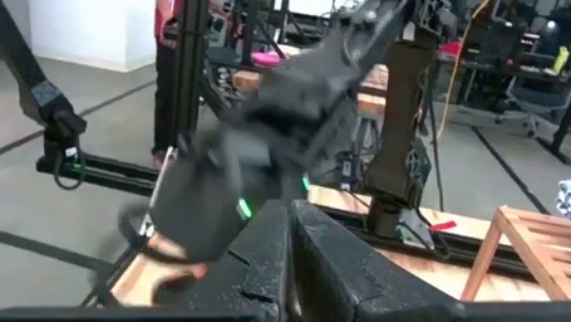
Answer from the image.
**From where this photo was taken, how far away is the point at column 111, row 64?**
4.30m

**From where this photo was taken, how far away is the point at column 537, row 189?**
3.28m

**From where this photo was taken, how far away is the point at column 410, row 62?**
0.52m

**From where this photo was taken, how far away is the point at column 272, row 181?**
0.26m

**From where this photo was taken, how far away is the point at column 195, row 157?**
0.25m

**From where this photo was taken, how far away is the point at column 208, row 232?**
0.23m

